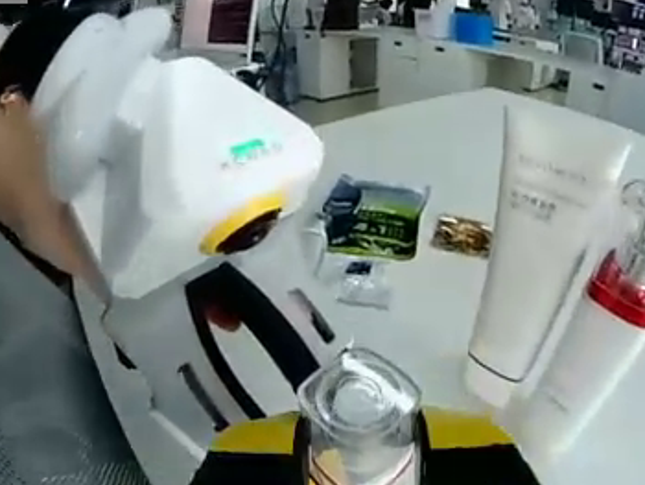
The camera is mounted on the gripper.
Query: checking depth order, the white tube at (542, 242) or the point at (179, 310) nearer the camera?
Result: point at (179, 310)
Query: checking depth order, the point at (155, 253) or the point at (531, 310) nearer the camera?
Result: point at (155, 253)
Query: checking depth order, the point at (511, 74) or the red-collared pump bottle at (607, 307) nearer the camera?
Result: red-collared pump bottle at (607, 307)
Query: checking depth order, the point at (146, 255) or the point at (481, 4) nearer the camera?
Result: point at (146, 255)
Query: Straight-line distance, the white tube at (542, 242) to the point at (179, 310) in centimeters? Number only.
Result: 15.4
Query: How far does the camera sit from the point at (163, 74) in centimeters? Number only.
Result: 8.9
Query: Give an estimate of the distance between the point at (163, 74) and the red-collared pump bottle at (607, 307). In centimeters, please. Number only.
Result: 17.8
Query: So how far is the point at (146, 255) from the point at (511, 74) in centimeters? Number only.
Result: 336.6
